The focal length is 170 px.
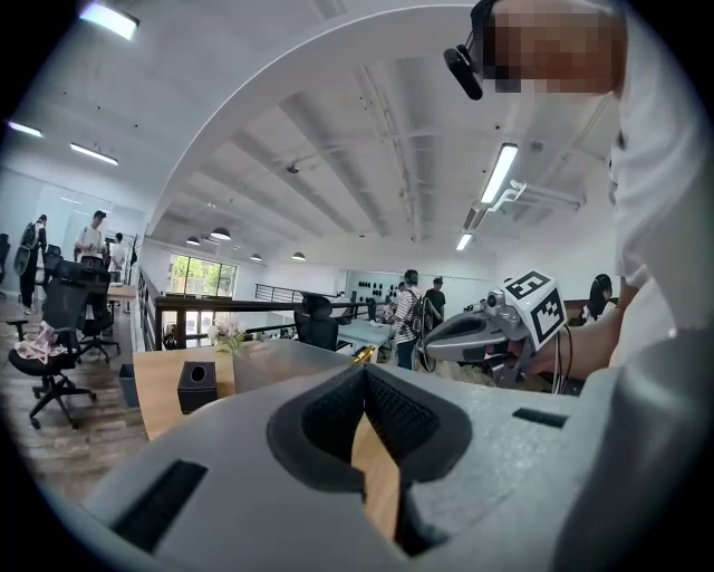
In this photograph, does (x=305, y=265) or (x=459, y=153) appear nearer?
(x=459, y=153)

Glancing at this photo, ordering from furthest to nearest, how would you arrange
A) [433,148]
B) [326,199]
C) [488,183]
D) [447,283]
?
[447,283] → [326,199] → [433,148] → [488,183]

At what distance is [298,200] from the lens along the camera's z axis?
446.9cm

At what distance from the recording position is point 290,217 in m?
5.202

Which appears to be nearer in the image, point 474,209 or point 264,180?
point 474,209

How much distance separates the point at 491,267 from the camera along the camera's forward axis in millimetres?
4937

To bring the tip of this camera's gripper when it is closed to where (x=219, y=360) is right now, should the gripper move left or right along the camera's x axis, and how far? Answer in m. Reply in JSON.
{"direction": "left", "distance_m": 0.755}

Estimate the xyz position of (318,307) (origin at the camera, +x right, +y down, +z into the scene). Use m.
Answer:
(-0.299, 0.178, 1.243)

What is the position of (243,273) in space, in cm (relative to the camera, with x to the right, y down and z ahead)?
(-480.8, -46.5, 628.4)

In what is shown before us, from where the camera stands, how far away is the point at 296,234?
20.981 ft

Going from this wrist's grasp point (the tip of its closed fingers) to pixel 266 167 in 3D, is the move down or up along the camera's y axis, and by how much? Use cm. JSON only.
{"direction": "up", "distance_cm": 253.3}

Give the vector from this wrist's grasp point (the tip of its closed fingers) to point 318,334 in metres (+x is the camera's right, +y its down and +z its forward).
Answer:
(-0.316, 0.339, 1.151)

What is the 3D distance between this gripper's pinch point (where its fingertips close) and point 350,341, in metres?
1.595

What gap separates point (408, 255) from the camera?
5756mm

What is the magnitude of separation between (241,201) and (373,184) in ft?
12.892

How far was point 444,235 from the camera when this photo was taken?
5.346 meters

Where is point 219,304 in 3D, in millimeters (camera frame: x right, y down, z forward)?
(-1007, 147, 1014)

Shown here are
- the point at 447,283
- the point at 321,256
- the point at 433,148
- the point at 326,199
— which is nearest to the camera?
the point at 433,148

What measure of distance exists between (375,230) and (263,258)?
466.5 cm

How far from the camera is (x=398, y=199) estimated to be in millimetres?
3877

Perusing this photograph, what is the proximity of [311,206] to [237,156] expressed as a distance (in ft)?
8.110

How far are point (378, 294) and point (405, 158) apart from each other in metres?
4.370

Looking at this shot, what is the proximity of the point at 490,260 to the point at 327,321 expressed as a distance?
6232 millimetres

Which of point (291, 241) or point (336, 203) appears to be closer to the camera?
point (336, 203)

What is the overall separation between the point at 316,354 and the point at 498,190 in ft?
9.669

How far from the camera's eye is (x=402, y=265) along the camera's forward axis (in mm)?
5755

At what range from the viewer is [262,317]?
654.6 cm
